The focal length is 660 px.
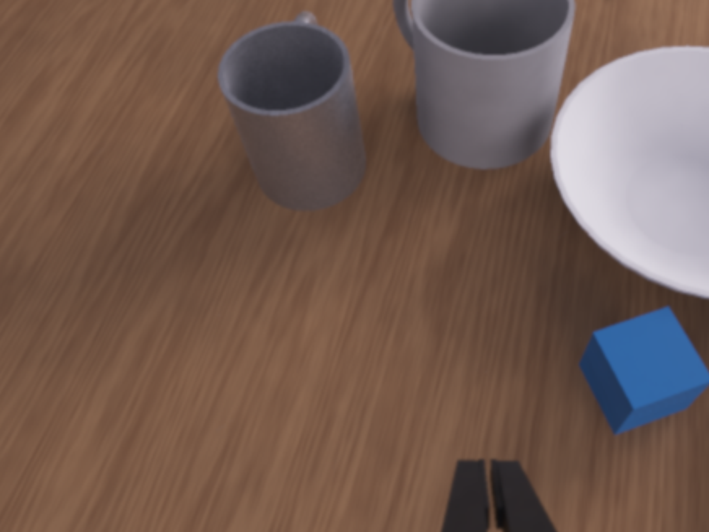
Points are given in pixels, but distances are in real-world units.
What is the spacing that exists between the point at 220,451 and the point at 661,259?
0.843 feet

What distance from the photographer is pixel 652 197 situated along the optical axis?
37.8 cm

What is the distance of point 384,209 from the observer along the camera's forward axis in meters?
0.40

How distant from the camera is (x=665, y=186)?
0.38 meters

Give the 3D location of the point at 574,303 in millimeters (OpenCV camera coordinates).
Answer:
(121, 21, 354)

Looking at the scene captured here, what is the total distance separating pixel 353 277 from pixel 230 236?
81mm

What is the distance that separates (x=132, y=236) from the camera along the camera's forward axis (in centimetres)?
41.2

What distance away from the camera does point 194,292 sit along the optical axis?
0.39 metres

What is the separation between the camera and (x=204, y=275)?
392 millimetres

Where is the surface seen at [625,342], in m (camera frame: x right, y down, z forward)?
(0.126, 0.036, 0.298)

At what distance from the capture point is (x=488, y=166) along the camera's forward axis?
406mm

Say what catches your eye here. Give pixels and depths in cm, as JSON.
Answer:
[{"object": "mug", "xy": [306, 139], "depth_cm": 35.4}, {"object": "block", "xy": [643, 370], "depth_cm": 29.0}]

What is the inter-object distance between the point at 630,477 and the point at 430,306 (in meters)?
0.13

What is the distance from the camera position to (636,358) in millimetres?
293

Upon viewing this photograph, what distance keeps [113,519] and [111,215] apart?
7.19 inches
